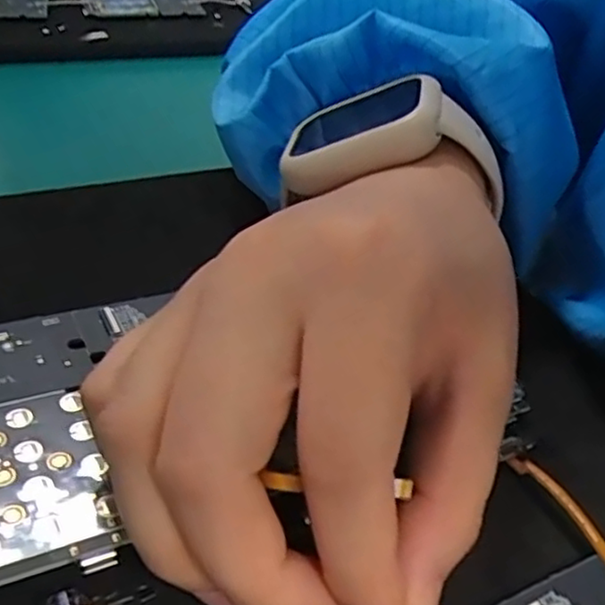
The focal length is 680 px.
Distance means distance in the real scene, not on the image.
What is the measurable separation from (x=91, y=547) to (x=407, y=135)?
12.9 cm

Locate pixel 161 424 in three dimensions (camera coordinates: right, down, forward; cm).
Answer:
(-2.6, 2.2, 12.1)

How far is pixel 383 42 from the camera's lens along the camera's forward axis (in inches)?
8.33

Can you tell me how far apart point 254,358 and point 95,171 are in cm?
42.7

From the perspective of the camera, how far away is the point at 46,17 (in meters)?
0.434

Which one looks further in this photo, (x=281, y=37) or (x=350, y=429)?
(x=281, y=37)

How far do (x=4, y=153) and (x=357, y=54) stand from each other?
331 mm

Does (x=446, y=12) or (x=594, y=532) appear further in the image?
(x=446, y=12)

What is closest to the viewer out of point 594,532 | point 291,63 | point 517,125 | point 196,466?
point 196,466

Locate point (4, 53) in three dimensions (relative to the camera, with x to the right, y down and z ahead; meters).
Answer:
(-0.180, -0.150, 0.407)

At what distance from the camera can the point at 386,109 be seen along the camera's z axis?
21.0cm

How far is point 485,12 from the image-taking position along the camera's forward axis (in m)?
0.225

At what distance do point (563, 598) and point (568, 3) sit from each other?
18.7 cm

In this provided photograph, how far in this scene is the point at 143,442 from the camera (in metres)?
0.120

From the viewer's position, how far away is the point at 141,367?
131mm

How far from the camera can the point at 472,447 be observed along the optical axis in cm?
14.2

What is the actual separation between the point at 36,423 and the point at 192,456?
0.214 ft

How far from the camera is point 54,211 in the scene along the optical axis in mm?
244

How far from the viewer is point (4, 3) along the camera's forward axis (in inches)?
17.48

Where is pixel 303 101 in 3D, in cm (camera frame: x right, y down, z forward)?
(0.0, -6.7, 22.8)

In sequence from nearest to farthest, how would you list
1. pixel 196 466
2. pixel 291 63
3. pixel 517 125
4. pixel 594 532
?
pixel 196 466 < pixel 594 532 < pixel 517 125 < pixel 291 63

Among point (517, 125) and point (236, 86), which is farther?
point (236, 86)

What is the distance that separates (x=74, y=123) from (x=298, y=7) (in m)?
0.280
